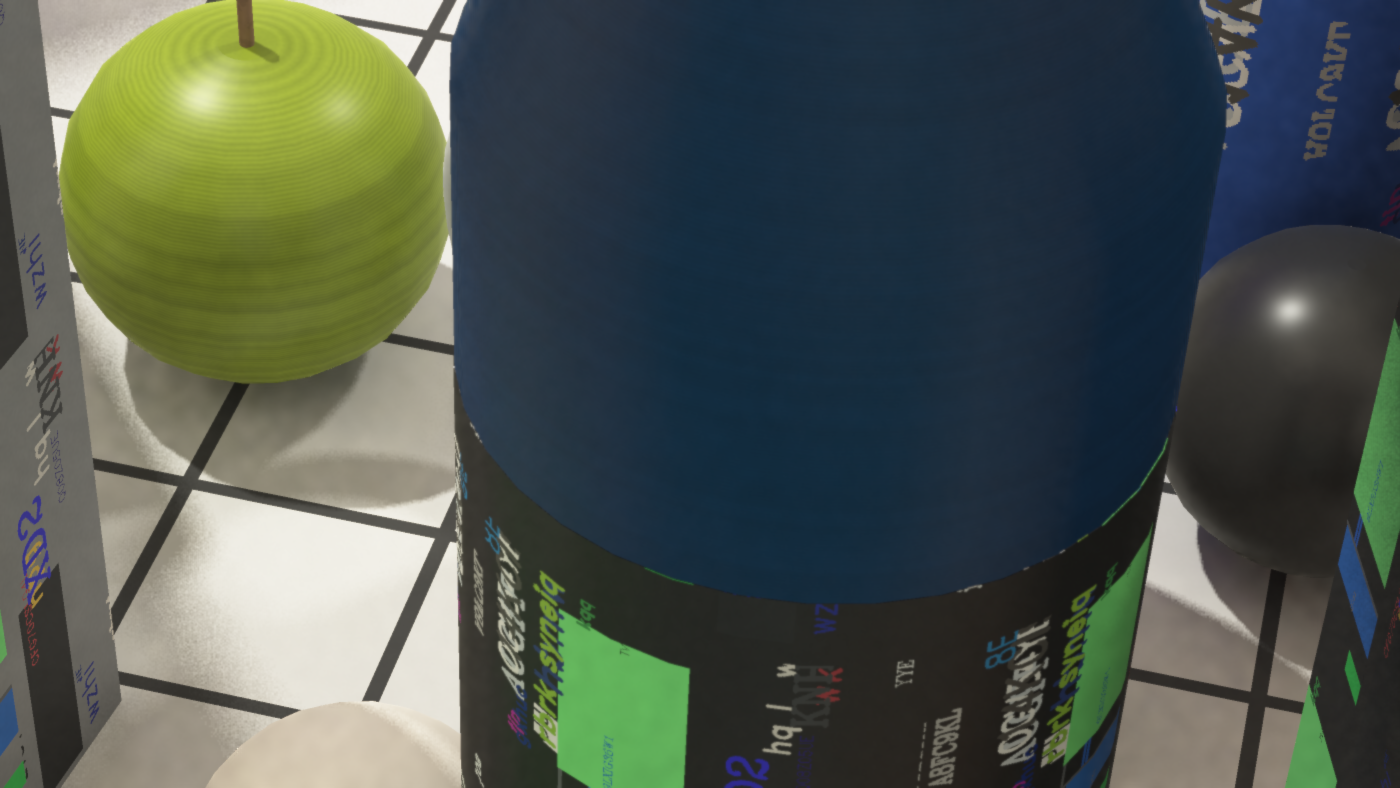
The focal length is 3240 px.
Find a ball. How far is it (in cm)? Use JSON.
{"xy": [1284, 391], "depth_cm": 49.6}
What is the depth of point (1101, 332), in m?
0.30
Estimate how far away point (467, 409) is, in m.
0.33
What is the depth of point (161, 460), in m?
0.54
